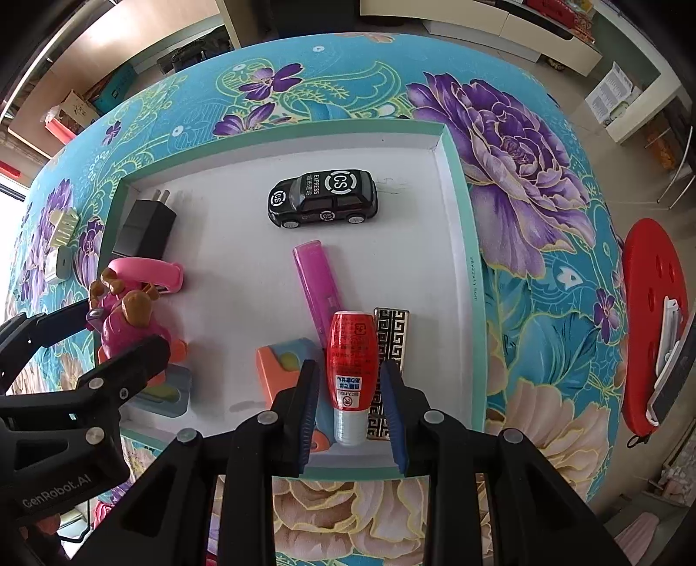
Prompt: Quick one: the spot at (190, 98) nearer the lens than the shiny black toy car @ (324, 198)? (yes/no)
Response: no

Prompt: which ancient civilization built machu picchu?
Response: the inca

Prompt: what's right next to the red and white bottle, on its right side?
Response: a bar with a black maze-like pattern

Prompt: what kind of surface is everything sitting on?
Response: a table with a floral cloth

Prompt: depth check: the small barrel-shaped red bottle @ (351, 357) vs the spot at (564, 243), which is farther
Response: the spot at (564, 243)

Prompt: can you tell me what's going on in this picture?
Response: black robotic grippers are reaching over a shallow box holding a toy car, a red and white bottle and several other small things.

